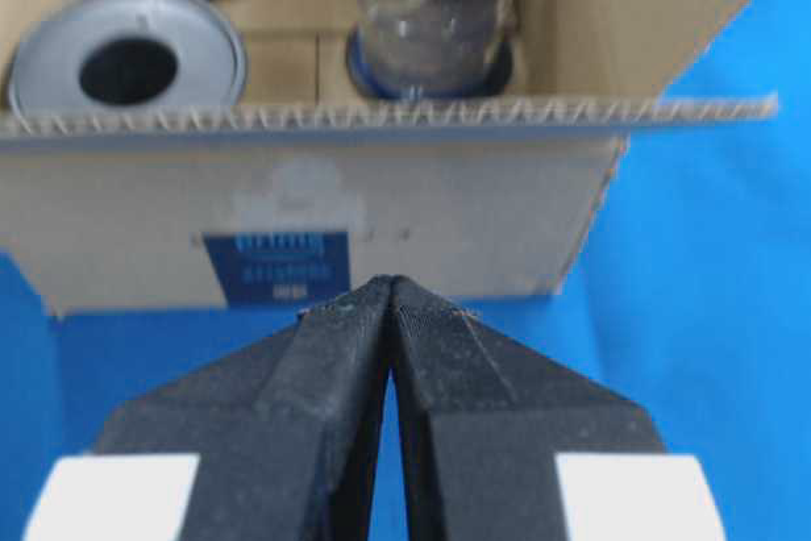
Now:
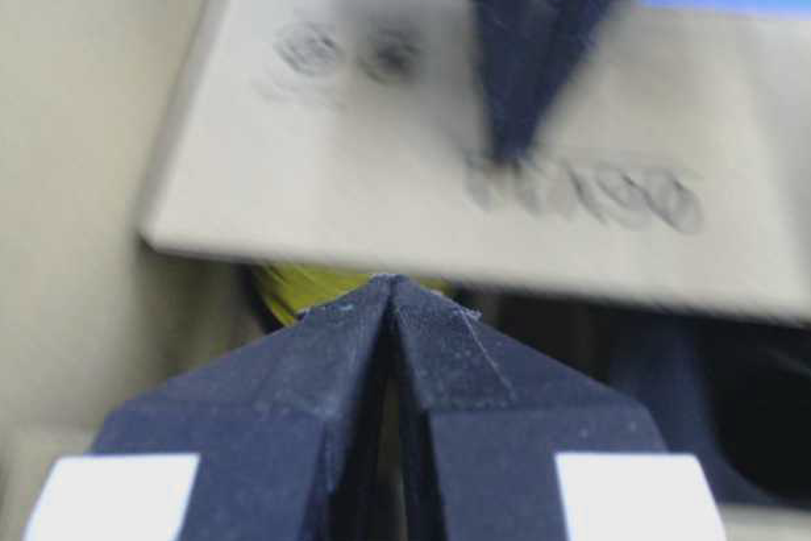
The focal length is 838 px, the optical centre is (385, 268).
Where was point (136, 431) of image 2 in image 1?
on the gripper
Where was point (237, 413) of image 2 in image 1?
on the gripper
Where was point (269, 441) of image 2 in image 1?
on the gripper
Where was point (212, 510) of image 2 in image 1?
on the gripper
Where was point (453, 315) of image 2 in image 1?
on the gripper
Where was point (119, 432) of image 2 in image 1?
on the gripper
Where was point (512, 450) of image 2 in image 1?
on the gripper
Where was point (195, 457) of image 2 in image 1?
on the gripper
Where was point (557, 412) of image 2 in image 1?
on the gripper
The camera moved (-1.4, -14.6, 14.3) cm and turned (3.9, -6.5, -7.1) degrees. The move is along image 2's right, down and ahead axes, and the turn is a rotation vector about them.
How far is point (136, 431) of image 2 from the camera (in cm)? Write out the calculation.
Same point in image 1: it moves with the camera, so can't triangulate
Depth by eye ~ 7.3 cm
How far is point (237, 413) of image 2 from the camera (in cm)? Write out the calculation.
Same point in image 1: it moves with the camera, so can't triangulate
Depth by eye ~ 7.5 cm
